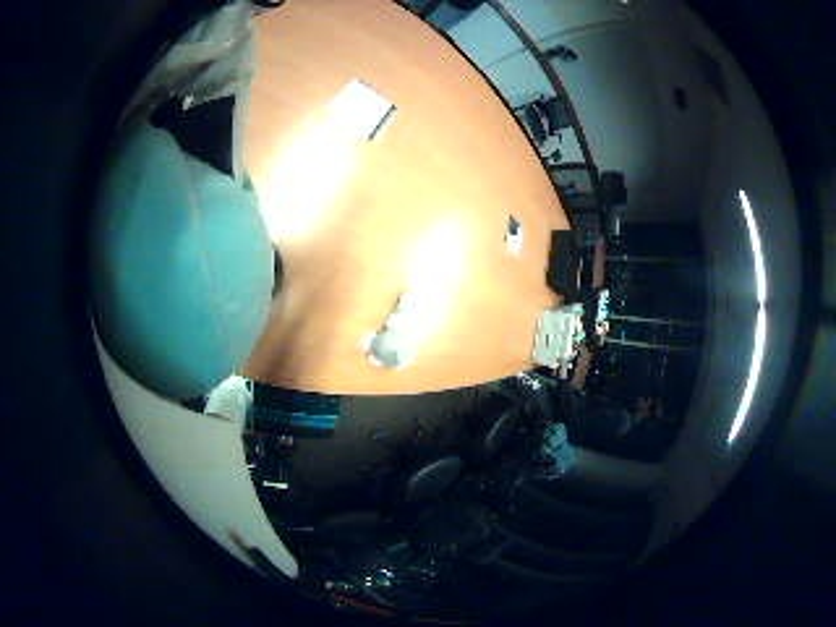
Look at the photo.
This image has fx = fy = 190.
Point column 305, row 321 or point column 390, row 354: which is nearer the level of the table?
Point column 305, row 321 is lower.
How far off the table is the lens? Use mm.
The camera is at 459 mm.
